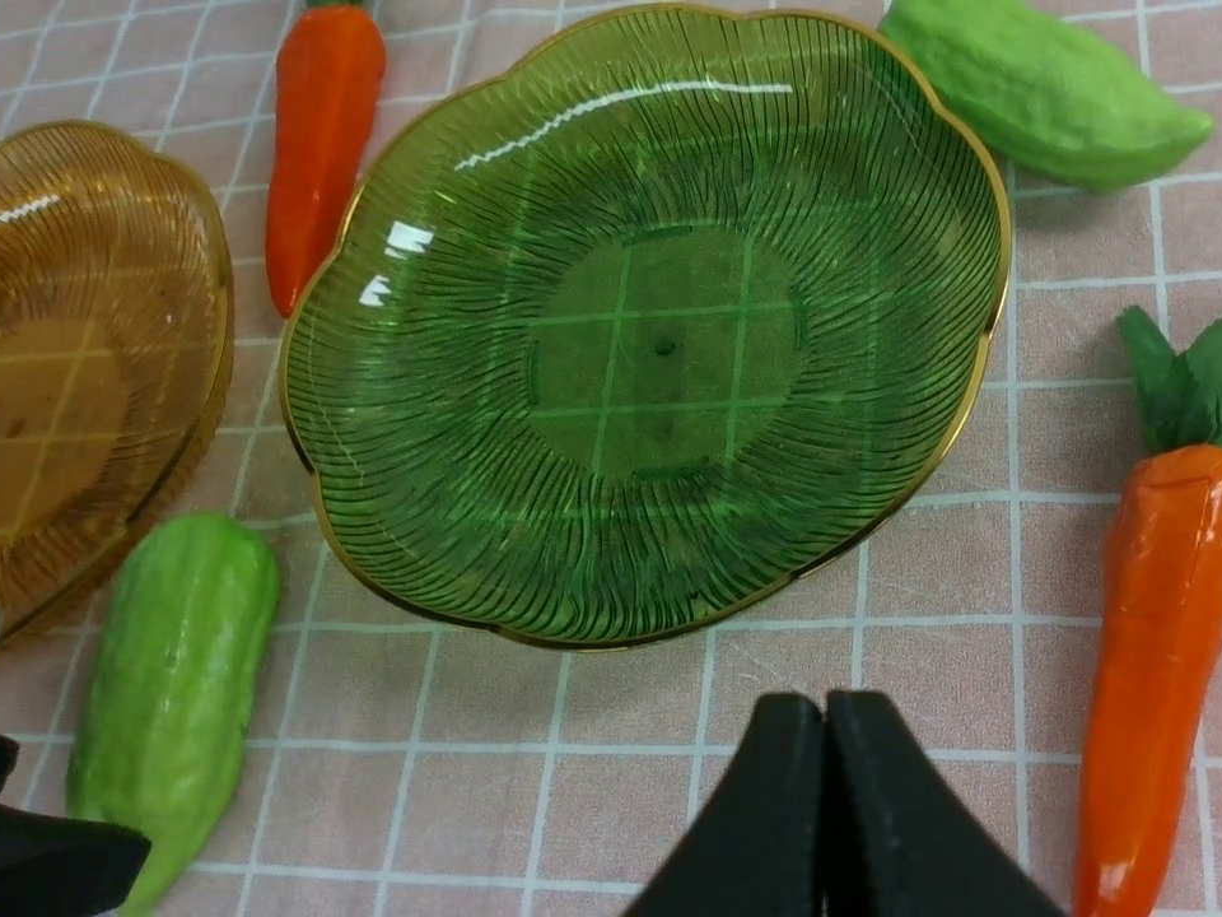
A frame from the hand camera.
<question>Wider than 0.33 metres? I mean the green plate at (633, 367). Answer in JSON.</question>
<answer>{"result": false}</answer>
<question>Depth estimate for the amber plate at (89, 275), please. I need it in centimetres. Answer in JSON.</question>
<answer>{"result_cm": 49.5}</answer>
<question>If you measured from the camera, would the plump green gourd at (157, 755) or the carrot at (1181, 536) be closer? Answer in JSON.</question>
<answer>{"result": "carrot"}</answer>
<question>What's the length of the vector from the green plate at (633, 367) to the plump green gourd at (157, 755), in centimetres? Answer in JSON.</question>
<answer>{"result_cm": 19.7}</answer>
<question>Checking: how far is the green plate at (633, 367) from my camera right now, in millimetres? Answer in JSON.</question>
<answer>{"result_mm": 419}</answer>
